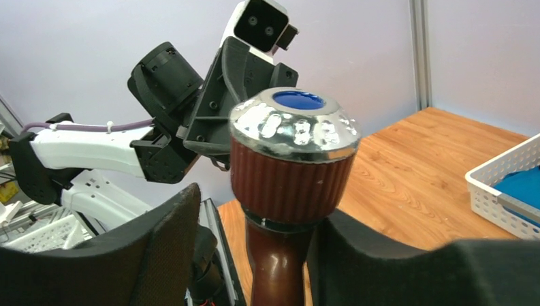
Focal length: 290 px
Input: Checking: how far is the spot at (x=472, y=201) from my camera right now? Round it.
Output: About 21 in
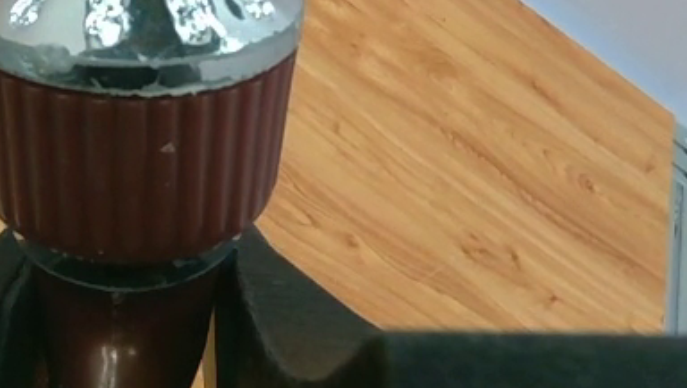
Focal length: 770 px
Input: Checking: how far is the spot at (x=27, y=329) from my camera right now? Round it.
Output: About 3 in
